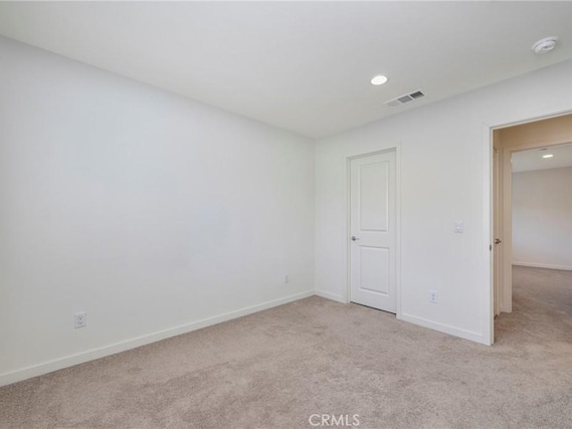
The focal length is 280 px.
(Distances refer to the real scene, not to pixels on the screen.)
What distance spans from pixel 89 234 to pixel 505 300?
181 inches

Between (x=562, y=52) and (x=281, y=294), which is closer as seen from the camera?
(x=562, y=52)

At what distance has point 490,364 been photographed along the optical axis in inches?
86.2

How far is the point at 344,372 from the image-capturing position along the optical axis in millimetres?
2147

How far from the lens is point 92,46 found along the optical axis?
216 centimetres

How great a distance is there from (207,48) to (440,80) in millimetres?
2033

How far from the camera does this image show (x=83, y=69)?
2.40 m

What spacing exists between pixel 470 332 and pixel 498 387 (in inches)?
33.0

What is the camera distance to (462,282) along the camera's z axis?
2748 millimetres

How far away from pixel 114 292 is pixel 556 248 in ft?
28.3

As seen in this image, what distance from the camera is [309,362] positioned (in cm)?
231

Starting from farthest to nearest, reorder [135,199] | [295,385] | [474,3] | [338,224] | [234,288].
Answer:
[338,224] → [234,288] → [135,199] → [295,385] → [474,3]

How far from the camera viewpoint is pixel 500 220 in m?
3.43

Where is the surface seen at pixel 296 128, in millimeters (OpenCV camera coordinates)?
(148, -1191, 3880)

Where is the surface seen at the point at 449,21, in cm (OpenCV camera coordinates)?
(106, -124, 177)

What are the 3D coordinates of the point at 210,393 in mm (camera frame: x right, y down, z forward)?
(-508, 1219, 1948)

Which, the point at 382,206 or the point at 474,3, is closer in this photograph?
the point at 474,3

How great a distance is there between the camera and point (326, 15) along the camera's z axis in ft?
5.75

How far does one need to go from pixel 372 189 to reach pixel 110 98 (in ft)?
9.86

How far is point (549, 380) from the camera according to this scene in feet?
6.37

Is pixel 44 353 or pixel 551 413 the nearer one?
pixel 551 413

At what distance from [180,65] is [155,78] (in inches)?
15.4

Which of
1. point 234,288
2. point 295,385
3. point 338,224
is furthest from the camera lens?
point 338,224
